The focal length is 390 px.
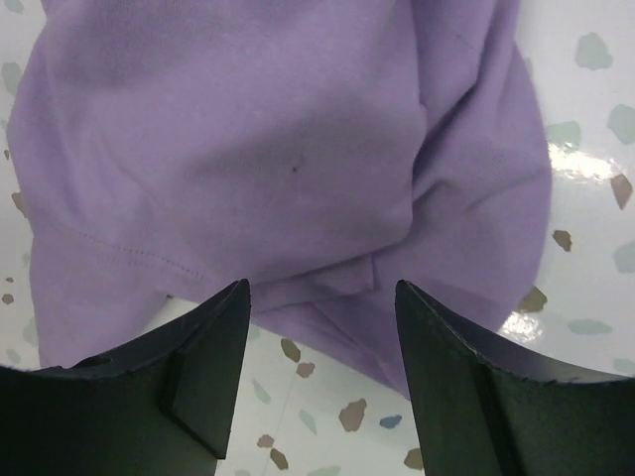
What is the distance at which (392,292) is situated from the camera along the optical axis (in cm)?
17.8

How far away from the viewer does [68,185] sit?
172 millimetres

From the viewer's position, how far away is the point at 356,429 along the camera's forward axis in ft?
0.651

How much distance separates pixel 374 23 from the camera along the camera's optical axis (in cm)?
11.5

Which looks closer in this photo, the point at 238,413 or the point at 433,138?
the point at 433,138

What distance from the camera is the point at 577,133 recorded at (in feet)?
0.499

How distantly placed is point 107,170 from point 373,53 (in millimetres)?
120

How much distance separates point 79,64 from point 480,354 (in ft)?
0.560

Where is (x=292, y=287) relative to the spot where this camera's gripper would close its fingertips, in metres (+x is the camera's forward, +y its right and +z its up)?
(0.032, -0.014, -0.002)

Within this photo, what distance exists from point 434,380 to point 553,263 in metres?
0.098

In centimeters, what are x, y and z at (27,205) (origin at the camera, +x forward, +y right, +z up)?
(18.0, -13.9, 1.8)

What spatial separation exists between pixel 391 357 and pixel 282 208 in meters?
0.090

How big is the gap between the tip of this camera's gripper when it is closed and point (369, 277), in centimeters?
3.4

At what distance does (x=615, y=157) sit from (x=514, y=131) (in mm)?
43

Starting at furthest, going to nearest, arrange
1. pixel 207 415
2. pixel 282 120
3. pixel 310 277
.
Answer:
1. pixel 310 277
2. pixel 282 120
3. pixel 207 415

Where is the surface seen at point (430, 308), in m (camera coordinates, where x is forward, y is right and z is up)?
(0.110, 0.030, -0.018)

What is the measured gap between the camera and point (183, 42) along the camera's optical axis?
0.131m

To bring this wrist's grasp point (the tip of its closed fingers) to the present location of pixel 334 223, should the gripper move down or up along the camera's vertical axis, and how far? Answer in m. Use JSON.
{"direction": "up", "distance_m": 0.026}

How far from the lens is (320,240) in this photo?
15.7 cm

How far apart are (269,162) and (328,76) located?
35mm

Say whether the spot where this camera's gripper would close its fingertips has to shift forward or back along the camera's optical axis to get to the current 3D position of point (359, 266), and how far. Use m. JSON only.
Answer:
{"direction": "forward", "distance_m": 0.025}

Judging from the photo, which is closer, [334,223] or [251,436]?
[334,223]

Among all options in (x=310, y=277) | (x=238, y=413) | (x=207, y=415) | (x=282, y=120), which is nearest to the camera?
(x=207, y=415)

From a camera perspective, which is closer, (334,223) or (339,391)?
(334,223)

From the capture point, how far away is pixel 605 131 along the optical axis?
15.0 centimetres

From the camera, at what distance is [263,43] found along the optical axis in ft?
0.397

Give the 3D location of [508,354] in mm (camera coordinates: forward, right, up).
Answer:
(79, 37, -22)
